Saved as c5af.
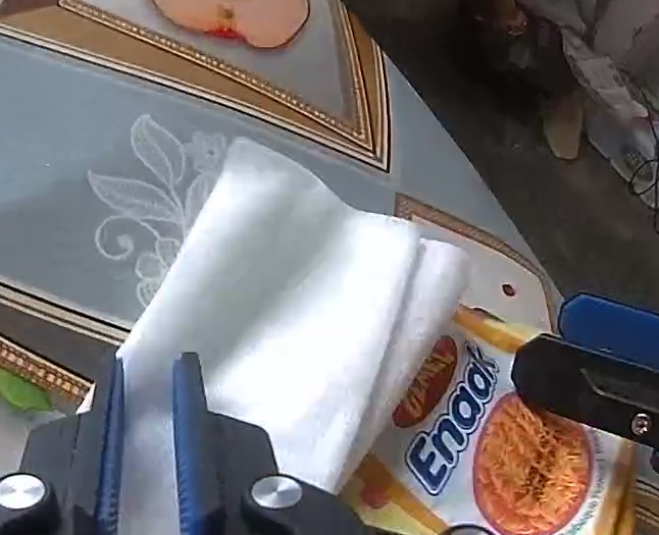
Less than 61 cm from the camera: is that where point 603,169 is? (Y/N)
N
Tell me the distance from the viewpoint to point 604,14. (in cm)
136.1 cm
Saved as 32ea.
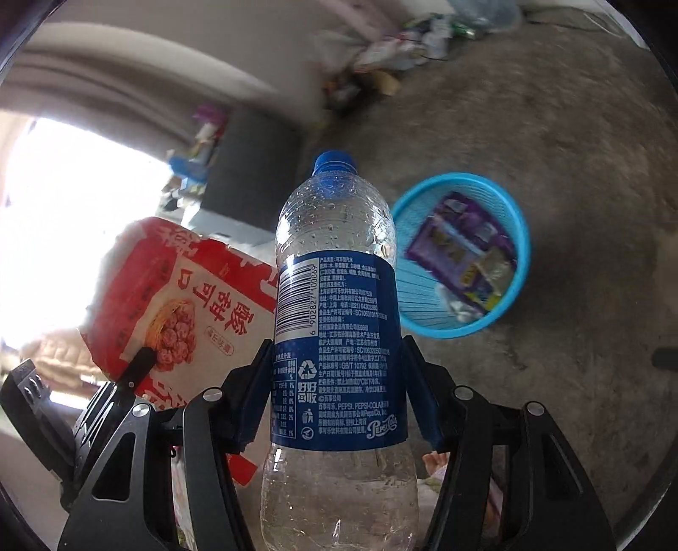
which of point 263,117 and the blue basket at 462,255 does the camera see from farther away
point 263,117
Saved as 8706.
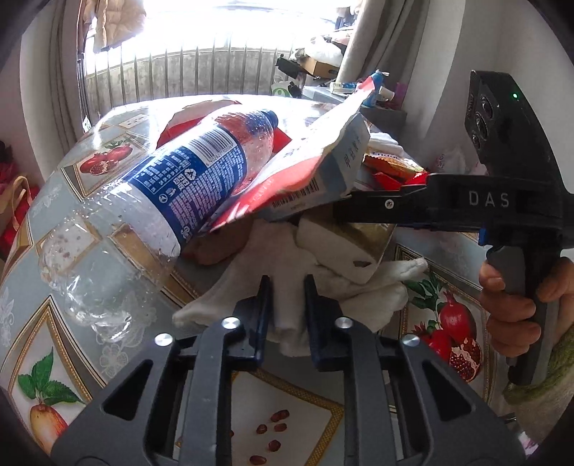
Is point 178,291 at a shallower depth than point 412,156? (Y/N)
Y
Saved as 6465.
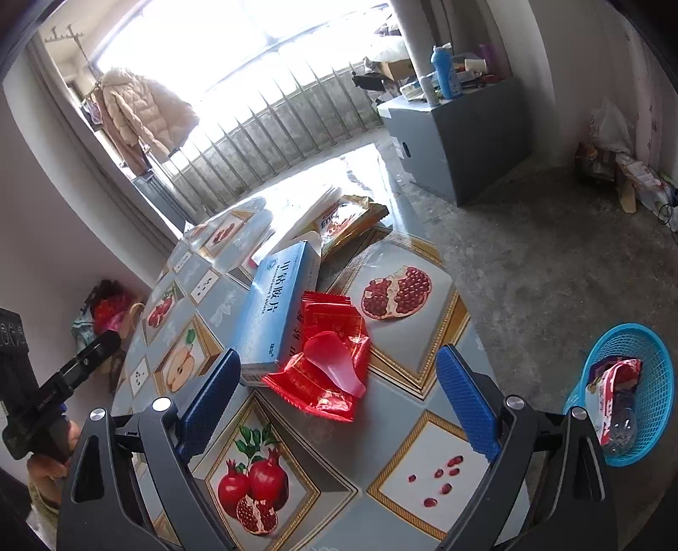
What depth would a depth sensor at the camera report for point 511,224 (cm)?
78.2 cm
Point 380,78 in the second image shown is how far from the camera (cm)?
82.8 cm
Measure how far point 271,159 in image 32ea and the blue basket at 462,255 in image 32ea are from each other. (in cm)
102.6 cm
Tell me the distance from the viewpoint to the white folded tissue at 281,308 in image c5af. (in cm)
13.8 cm
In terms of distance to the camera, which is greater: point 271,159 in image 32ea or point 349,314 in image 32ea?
point 271,159 in image 32ea
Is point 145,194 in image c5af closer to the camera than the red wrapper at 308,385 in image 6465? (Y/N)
Y
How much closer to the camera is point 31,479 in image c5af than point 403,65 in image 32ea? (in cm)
70.1 cm
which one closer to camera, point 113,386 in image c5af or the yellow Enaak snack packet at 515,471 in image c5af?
point 113,386 in image c5af
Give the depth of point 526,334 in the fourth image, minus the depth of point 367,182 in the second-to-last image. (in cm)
32.6 cm
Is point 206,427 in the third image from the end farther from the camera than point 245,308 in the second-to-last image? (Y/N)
N
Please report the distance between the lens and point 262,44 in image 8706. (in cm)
166.5 cm
